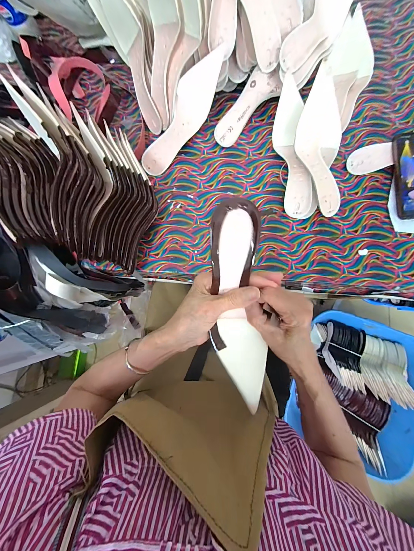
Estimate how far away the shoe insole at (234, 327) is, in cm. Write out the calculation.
Opposite edges: (236, 196), (250, 411)
Actual span ≈ 25.5 cm
Span in pixels = √((250 - 236)² + (411 - 196)²) = 215 px
Focal length ≈ 200 px
Depth = focal length × actual span / span in pixels = 200 × 25.5 / 215 = 23.7 cm
